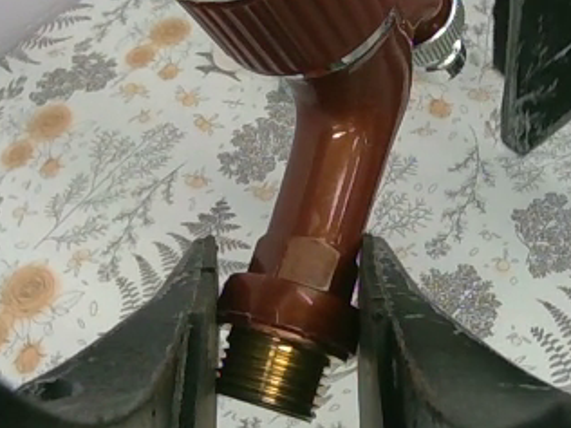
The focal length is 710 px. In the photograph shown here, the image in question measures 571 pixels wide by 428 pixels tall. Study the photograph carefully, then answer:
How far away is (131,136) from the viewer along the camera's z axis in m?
0.621

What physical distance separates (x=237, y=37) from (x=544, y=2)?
181mm

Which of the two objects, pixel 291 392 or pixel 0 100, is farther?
pixel 0 100

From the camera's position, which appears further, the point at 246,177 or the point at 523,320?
the point at 246,177

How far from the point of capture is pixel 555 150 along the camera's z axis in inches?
21.84

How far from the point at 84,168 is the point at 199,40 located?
0.567ft

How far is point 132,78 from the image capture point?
66.1cm

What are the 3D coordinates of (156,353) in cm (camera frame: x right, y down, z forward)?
(-1.6, 1.7, 8.9)

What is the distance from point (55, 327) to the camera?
1.720ft

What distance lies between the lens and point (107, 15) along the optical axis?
2.356 ft

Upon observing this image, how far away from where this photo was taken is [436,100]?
1.968ft

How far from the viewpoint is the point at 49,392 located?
0.249ft

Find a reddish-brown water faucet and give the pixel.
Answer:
[333,148]

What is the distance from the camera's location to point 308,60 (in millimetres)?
116

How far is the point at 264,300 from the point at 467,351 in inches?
1.75

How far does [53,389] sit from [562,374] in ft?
1.441

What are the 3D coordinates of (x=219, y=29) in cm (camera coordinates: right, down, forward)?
(-1.0, -2.9, 11.2)

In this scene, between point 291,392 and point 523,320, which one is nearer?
point 291,392
